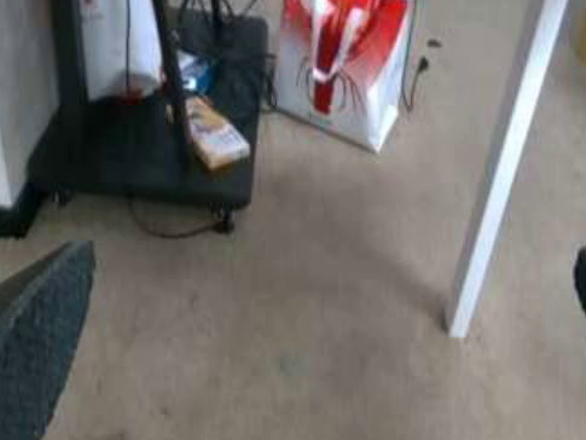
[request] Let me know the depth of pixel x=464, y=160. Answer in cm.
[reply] Depth: 143.4 cm.
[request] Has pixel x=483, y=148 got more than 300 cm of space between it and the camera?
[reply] no
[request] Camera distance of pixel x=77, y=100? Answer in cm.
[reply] It's 107.8 cm away.
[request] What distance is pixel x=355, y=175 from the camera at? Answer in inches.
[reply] Pixel x=355, y=175 sits about 52.3 in away.
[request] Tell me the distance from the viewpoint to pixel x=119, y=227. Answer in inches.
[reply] 44.0 in.
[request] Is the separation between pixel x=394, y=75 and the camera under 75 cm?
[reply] no
